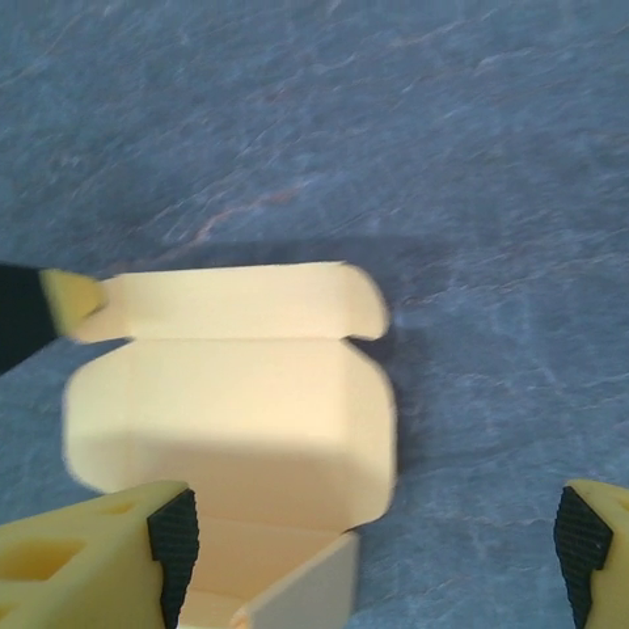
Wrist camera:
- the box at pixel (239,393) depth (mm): 281
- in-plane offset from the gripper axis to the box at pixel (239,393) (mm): left by 74, down by 92
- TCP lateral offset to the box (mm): left by 74
